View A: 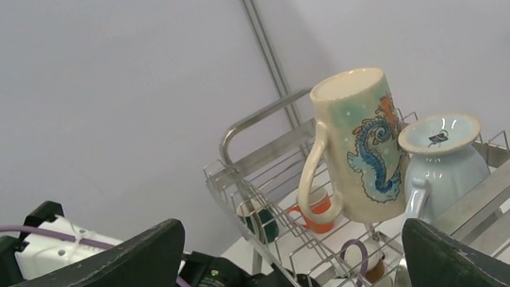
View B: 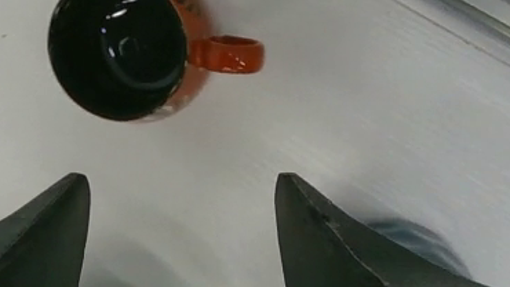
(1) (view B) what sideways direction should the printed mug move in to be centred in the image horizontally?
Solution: Right
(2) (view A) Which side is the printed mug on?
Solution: Right
